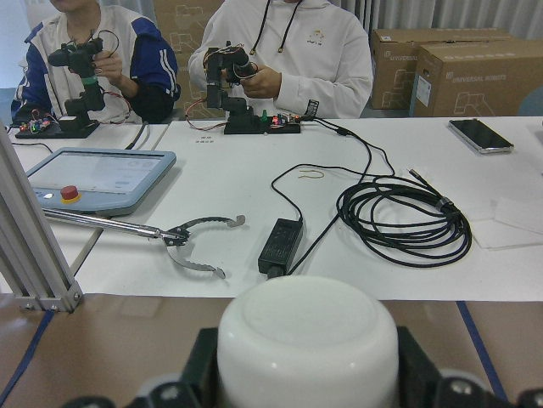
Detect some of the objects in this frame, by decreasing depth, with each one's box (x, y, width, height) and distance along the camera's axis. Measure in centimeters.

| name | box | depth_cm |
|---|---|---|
| brown cardboard box | [372, 28, 141, 81] | 264.9 |
| black smartphone | [449, 119, 65, 35] | 94.1 |
| metal grabber tool | [43, 209, 202, 70] | 65.4 |
| coiled black cable | [336, 171, 136, 97] | 64.8 |
| black power adapter | [258, 218, 45, 61] | 59.2 |

